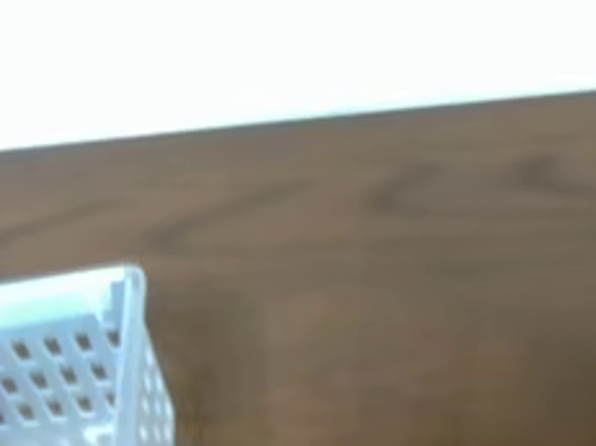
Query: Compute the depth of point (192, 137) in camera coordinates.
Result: Approximately 582 millimeters
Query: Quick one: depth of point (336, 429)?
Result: Approximately 393 millimeters
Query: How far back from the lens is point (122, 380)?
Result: Approximately 320 millimeters
